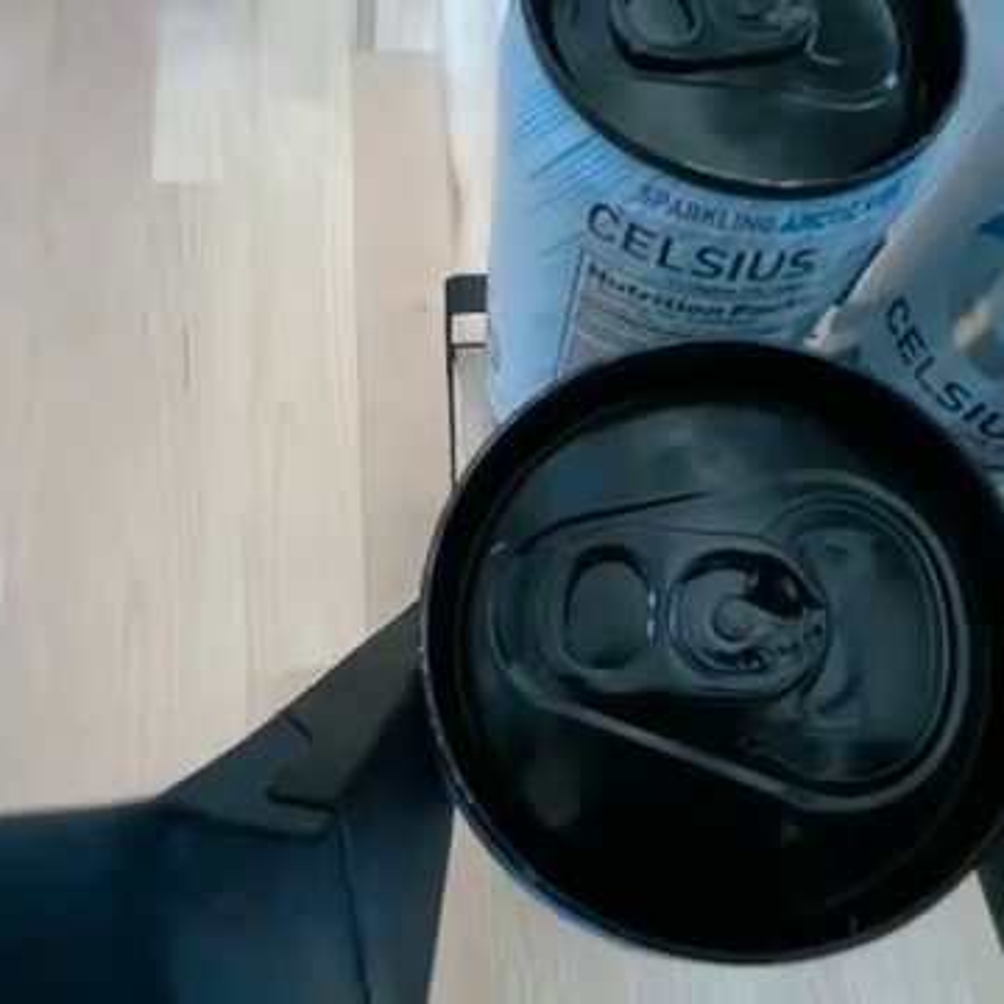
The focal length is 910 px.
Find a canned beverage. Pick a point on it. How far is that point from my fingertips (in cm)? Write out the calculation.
Where the fingertips would meet: pixel (687, 654), depth ≈ 10.9 cm
Canned beverage: pixel (718, 124), depth ≈ 10.3 cm
Forward = object depth - fingertip depth = 10.3 - 10.9 = -0.6 cm
Right of the fingertips ≈ 0.3 cm
Down from the fingertips ≈ -6.1 cm
Distance = √(forward² + right² + down²) = √((-0.6)² + 0.3² + (-6.1)²) = 6.1 cm
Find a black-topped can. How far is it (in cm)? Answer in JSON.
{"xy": [734, 617], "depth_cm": 8.7}
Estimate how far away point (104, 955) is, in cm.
4.2
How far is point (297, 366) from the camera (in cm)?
40.4
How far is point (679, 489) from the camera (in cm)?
9.1
